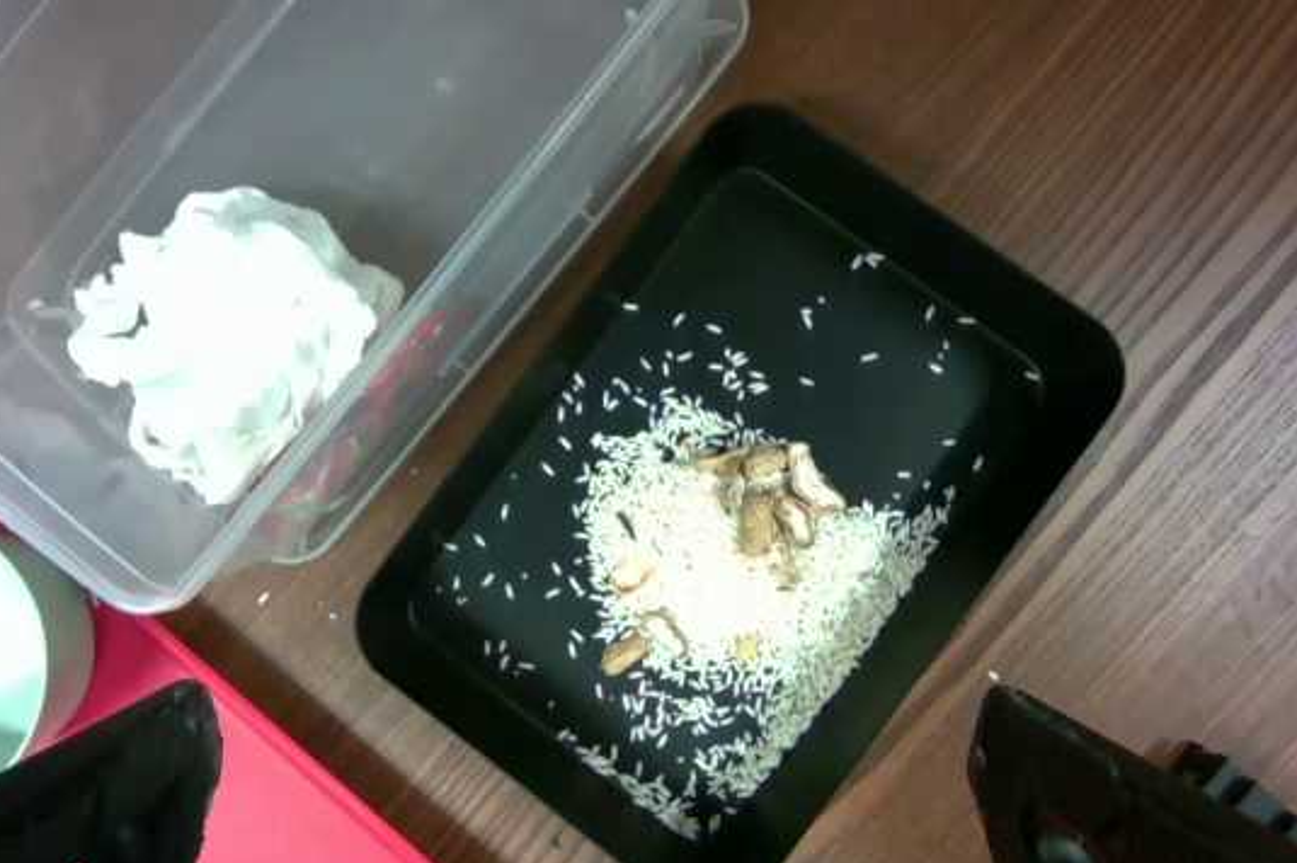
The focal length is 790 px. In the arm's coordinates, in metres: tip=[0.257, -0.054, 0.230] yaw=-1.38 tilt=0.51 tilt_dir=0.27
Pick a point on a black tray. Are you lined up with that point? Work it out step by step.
Black tray: at (776, 207)
Spot straight below the gripper: (621, 563)
Error right in the image ≈ 0.066 m
Error up in the image ≈ 0.152 m
Image right, in the arm's axes = (cos(yaw), sin(yaw)) = (cos(-1.38), sin(-1.38)) = (0.190, -0.982)
Image up, in the arm's axes = (-sin(yaw), cos(yaw)) = (0.982, 0.190)
Move = error right · image right + error up · image up = 0.066 · (0.190, -0.982) + 0.152 · (0.982, 0.190) = (0.162, -0.036) m
Goal = tip + move = (0.257, -0.054) + (0.162, -0.036) = (0.419, -0.090) m
Length of the move = √(0.162² + (-0.036)²) = 0.166 m
Lined up (within 0.02 m)? 0.166 ≥ 0.02, so no
